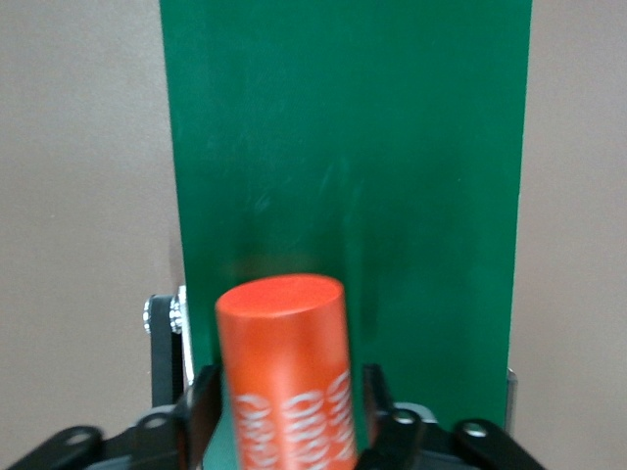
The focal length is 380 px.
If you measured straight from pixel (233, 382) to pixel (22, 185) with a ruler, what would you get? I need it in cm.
Straight line: 17.1 cm.
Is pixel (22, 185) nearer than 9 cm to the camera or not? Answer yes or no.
no
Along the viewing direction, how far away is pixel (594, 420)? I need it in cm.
I'd say 28.3 cm.
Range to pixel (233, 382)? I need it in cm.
Roughly 13.3 cm.
